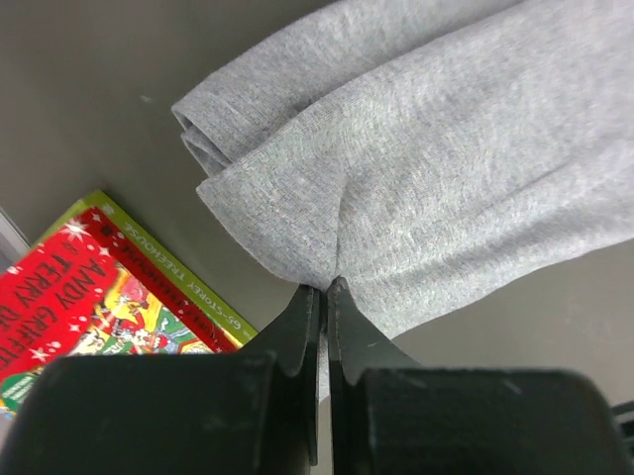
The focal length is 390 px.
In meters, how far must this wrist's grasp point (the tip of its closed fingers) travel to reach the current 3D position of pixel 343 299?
0.031

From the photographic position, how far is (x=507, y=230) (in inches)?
8.47

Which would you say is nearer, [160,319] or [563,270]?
[160,319]

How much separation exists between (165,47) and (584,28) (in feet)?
0.698

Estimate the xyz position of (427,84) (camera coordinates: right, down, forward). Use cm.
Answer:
(5.1, -7.4, 18.6)

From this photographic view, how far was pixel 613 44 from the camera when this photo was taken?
0.196m

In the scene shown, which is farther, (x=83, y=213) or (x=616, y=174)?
(x=616, y=174)

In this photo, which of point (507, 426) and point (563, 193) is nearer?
point (507, 426)

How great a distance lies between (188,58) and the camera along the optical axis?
0.655 feet

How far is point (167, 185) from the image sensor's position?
0.226 m

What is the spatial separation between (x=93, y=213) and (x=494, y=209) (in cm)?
21.1

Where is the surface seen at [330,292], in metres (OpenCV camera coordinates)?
(0.003, 0.018, 0.126)

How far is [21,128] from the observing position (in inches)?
8.36

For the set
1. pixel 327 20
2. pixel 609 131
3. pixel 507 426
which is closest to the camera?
pixel 507 426

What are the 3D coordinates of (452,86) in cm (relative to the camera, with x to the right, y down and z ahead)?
(6.4, -7.5, 18.9)

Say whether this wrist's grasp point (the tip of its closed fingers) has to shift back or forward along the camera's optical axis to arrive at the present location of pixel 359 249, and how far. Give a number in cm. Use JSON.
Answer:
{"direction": "forward", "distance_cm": 4.3}

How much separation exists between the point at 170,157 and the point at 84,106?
2.03 inches

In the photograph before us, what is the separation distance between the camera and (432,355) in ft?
0.912

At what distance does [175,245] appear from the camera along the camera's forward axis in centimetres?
24.2

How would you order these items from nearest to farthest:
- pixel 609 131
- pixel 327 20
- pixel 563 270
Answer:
1. pixel 327 20
2. pixel 609 131
3. pixel 563 270

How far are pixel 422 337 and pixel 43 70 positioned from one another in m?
0.278

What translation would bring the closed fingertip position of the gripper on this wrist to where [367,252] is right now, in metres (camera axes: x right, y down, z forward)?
(0.022, -0.012, 0.045)

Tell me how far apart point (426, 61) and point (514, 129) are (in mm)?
60

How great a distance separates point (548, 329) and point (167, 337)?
252 millimetres

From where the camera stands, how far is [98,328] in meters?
0.210

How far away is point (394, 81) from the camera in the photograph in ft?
0.595

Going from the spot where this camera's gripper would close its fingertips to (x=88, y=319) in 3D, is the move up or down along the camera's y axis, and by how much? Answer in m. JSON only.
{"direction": "down", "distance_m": 0.025}
